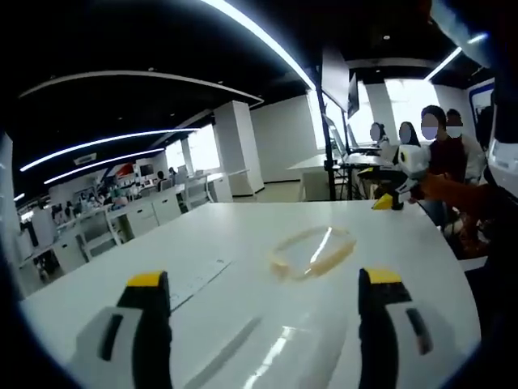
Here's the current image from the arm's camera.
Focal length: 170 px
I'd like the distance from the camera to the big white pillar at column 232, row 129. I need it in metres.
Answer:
around 4.256 metres
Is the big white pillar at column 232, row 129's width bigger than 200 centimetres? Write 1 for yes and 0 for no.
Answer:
0
